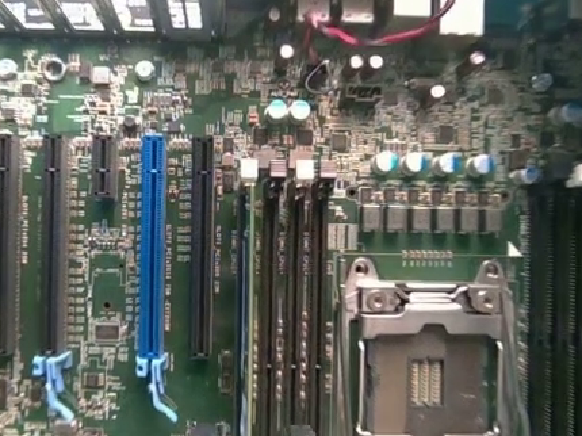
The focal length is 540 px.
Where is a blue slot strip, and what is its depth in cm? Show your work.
Pixel: (152, 245)
Edge pixels: (145, 134), (157, 410)
Size in the image = sqrt((157 - 145)^2 + (410 - 134)^2) = 276 px
Actual size: about 11.0 cm
Depth = focal length * actual size / size in the image = 540 * 11.0 / 276 = 21.5 cm
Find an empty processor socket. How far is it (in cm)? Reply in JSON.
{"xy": [427, 371], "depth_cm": 22.5}
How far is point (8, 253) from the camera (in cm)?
21.6
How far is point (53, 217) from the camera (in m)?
0.218
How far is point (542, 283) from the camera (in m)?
0.228
